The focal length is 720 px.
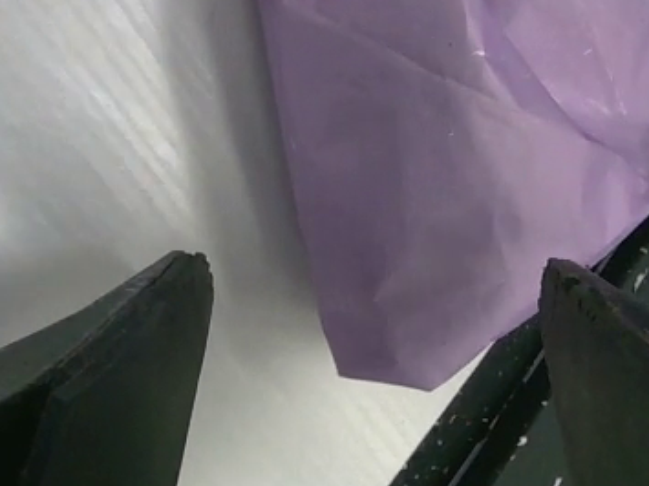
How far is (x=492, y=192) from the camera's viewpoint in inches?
5.97

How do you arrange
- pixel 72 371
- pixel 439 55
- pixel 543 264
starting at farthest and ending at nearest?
pixel 543 264, pixel 439 55, pixel 72 371

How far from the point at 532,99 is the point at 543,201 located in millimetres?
24

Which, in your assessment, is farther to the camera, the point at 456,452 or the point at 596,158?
the point at 456,452

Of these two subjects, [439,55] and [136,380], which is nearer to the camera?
[136,380]

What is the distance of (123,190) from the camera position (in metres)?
0.16

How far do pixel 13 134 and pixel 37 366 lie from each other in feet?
0.23

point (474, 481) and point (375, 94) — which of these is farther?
point (474, 481)

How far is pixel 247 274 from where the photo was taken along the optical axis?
18.2 cm

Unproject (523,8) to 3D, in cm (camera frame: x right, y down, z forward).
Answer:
(4.3, -5.1, 15.0)

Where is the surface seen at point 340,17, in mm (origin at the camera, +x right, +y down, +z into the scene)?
(3, -47, 146)

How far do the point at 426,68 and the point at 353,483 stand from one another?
0.405 ft

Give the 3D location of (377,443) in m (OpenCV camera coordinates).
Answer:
(0.016, 0.058, 0.213)

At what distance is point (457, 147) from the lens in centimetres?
14.8

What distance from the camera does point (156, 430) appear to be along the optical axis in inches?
4.80

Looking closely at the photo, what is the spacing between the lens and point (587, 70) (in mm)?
160

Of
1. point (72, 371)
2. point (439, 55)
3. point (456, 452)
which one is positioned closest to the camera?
point (72, 371)

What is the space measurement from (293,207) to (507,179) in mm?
60

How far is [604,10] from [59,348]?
13.6 cm

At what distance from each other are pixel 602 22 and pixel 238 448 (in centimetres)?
13.6

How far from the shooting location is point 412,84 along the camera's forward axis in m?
0.14

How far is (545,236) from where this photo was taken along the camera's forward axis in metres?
0.16

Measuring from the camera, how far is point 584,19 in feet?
0.52
